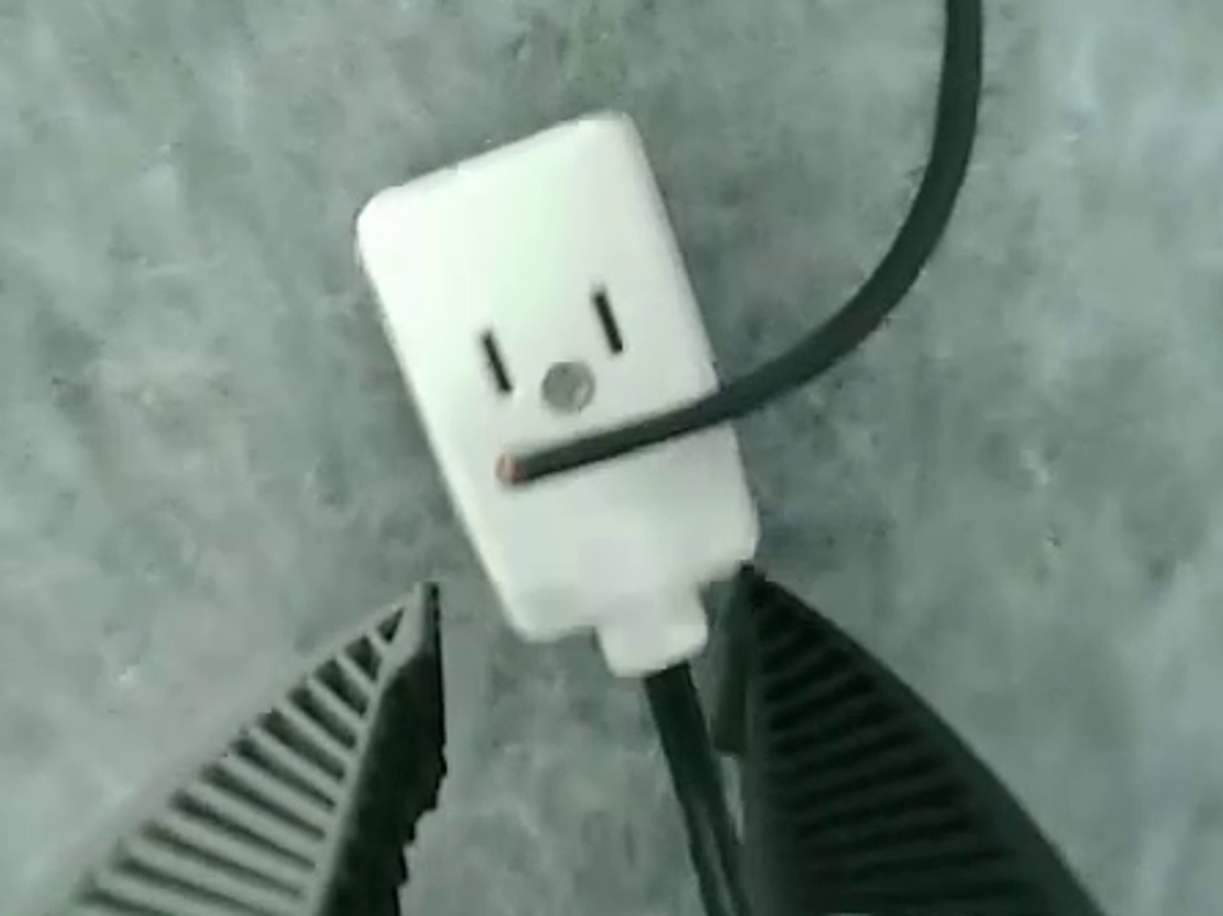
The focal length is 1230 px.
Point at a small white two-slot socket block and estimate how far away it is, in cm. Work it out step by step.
Position in the image: (527, 275)
Edge pixels: (483, 153), (669, 664)
Span in pixels = √((669 - 483)² + (664 - 153)²) = 544 px
Actual span ≈ 5.8 cm
Depth = focal length × actual span / span in pixels = 1230 × 5.8 / 544 = 13.1 cm
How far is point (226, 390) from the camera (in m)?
0.147
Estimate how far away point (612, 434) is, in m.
0.128
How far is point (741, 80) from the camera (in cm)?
15.1
